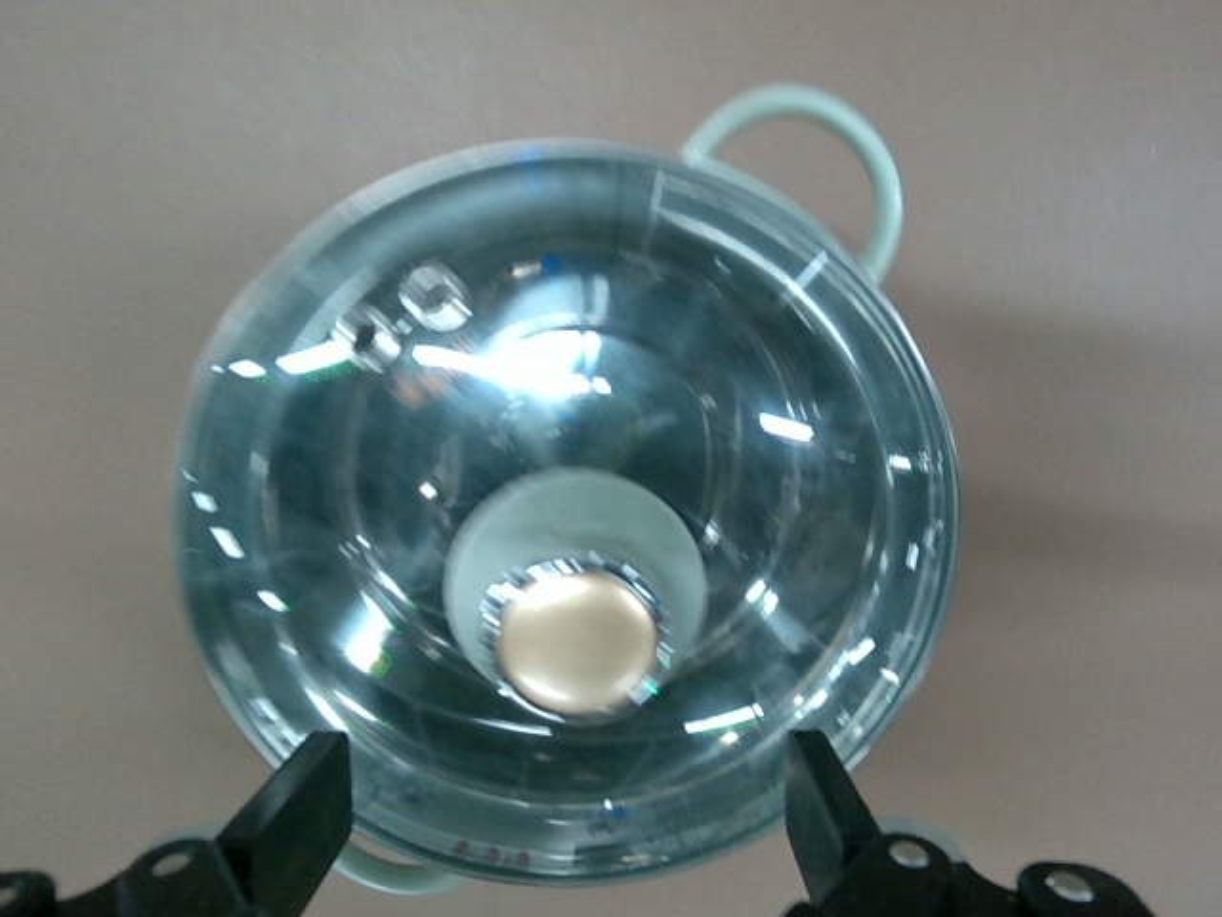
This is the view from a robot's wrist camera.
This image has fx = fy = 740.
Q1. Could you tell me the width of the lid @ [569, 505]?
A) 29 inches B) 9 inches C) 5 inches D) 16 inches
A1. B) 9 inches

